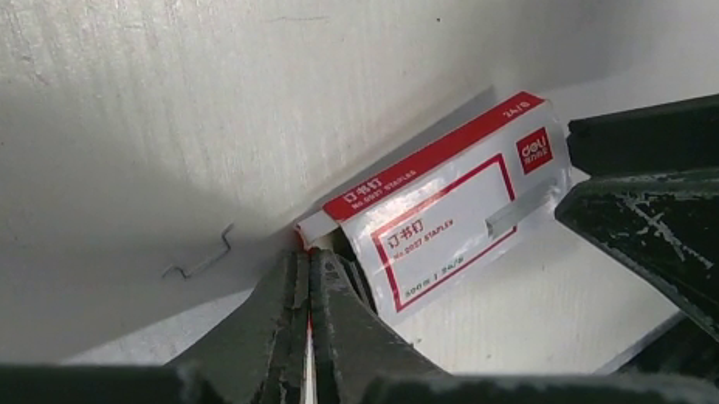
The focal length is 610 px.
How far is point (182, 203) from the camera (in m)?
0.131
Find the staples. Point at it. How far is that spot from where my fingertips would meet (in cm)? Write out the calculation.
Where the fingertips would meet: at (307, 262), depth ≈ 14.9 cm
Staples: at (447, 217), depth ≈ 15.5 cm
Ahead = object depth - fingertip depth = 15.5 - 14.9 = 0.6 cm
Right of the fingertips ≈ 3.5 cm
Down from the fingertips ≈ -1.1 cm
Straight-line distance = sqrt(ahead^2 + right^2 + down^2) = sqrt(0.6^2 + 3.5^2 + (-1.1)^2) = 3.7 cm
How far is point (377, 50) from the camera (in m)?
0.149
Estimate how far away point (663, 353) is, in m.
0.301
